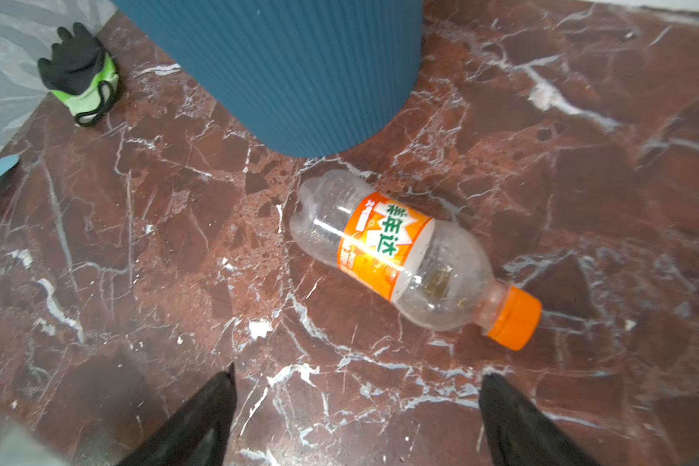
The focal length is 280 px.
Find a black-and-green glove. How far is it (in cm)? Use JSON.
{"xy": [80, 72], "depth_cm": 41.6}
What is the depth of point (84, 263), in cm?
30.3
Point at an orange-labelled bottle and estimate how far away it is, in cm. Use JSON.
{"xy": [396, 252], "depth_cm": 15.6}
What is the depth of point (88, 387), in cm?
25.2
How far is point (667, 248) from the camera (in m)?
0.17
